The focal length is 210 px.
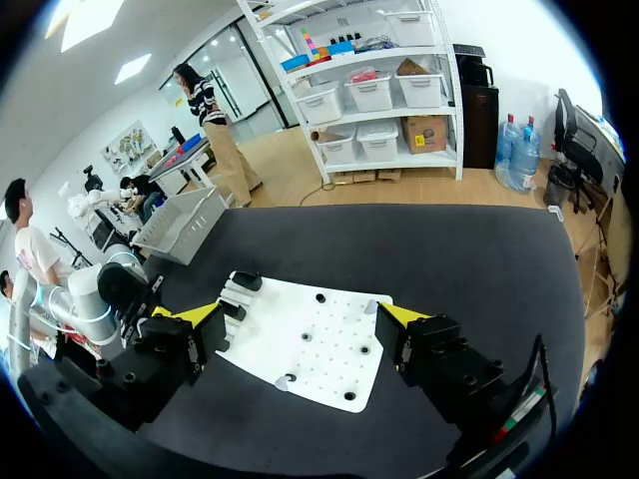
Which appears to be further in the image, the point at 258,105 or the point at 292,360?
the point at 258,105

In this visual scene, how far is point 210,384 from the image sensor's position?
0.820 ft

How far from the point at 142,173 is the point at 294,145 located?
317.5 centimetres

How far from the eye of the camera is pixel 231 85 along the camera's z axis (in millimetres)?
2961

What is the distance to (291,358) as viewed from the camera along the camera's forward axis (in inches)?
9.66

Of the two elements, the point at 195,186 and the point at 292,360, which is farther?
the point at 195,186

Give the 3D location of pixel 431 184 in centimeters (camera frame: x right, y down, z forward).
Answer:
(93.2, -36.4, 135.5)

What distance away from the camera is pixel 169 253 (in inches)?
17.26

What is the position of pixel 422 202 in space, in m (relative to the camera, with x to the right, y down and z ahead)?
(0.795, -0.211, 1.289)

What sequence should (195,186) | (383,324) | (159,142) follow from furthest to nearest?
(159,142) → (195,186) → (383,324)

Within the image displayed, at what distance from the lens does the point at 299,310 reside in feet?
0.959

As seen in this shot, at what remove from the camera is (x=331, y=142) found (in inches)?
58.01

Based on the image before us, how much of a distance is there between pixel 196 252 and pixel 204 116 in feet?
5.064

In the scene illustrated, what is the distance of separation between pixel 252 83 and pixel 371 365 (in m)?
3.949

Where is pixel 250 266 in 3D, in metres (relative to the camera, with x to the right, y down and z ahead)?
(-0.111, 0.067, 0.400)

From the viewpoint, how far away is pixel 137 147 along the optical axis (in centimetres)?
295.3

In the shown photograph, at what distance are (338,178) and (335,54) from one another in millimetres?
1034

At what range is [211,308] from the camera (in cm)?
9.5

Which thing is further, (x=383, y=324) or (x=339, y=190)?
(x=339, y=190)

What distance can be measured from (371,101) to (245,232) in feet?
3.904

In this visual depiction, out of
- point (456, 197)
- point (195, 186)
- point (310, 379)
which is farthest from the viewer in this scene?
point (195, 186)

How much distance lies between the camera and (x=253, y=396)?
0.731ft

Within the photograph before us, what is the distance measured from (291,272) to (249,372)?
0.180 meters
